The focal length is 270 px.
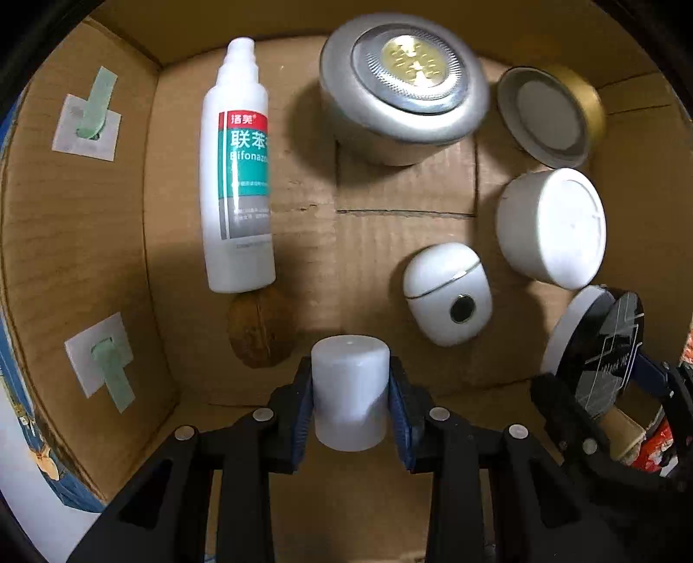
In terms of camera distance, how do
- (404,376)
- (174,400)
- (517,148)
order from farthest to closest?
(174,400), (517,148), (404,376)

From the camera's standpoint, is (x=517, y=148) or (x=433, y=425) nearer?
(x=433, y=425)

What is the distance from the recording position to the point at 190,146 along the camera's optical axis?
10.8 centimetres

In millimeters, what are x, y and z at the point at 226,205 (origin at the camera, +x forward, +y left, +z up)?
(105, 54, 39)

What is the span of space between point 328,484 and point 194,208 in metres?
0.16

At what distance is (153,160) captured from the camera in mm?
109

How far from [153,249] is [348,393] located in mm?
135

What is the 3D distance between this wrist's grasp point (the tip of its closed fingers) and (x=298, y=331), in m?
0.03

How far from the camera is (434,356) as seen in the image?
0.15 meters

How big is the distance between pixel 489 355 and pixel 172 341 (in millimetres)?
208

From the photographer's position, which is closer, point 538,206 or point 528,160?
point 538,206

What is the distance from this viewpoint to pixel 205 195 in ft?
0.34

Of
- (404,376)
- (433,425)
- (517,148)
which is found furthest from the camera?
(517,148)

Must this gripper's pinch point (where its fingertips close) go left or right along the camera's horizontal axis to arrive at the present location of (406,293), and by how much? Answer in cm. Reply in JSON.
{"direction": "right", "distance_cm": 3.0}

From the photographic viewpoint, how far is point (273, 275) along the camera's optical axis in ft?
0.41

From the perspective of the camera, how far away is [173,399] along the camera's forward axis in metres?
0.14

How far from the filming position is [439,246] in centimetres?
12.9

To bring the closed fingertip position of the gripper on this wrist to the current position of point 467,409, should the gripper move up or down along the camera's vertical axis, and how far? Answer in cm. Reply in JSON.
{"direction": "down", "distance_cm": 4.1}

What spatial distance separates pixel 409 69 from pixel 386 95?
0.01 meters

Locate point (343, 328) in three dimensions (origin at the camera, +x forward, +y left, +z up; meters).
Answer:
(0.145, 0.003, -0.019)

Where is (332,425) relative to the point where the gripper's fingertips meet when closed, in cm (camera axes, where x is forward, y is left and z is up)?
(-3.2, 0.6, -1.9)

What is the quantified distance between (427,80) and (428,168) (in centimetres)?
6.2

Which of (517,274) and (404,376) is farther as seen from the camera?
(517,274)

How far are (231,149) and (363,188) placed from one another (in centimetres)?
6.7

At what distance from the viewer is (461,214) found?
0.13 meters

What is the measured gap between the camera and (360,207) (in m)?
0.13

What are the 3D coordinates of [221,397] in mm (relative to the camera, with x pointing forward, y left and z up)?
(150, 84, -68)
